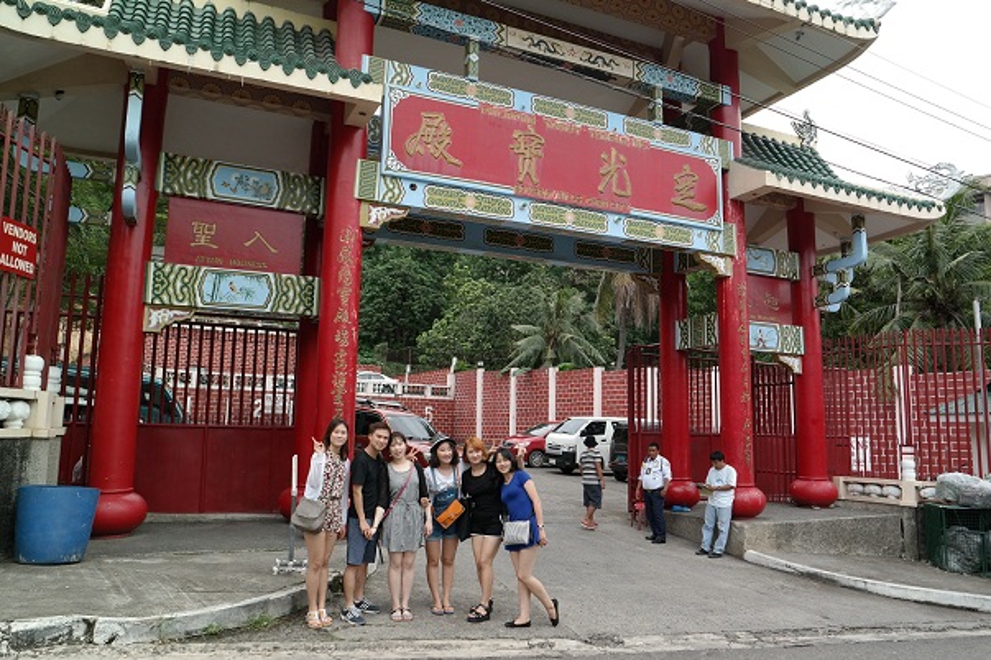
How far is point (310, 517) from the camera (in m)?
5.367
